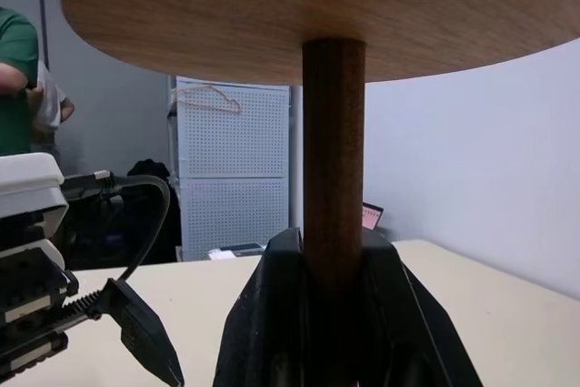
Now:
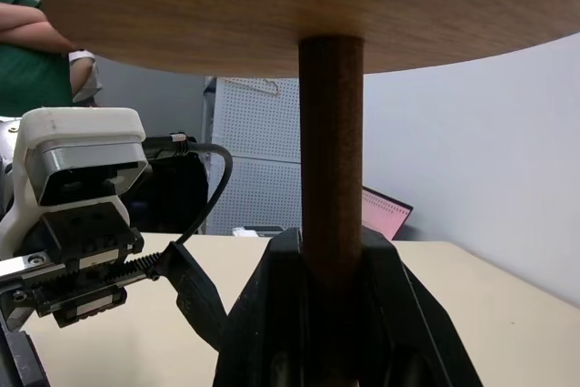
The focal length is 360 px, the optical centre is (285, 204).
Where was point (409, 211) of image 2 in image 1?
[380, 213]
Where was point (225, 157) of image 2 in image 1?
[163, 187]
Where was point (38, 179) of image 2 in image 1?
out of view
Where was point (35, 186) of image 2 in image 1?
out of view
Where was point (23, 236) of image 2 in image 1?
out of view
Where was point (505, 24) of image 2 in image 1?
on the gripper
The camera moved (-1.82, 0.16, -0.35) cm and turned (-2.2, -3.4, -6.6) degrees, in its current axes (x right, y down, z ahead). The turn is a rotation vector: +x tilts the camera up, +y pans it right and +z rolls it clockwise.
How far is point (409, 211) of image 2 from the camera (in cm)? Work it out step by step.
In image 1: (380, 213)
Lens distortion: small
With the camera's turn undone = (380, 213) rotated by (2.2, 3.4, 6.6) degrees = (402, 212)
Parallax in x = 402 − 409 = -7 px, too small to triangulate
Depth ≈ 85.8 cm
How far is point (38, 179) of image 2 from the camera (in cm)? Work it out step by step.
In image 1: out of view, so can't triangulate
Depth ≈ 13.2 cm
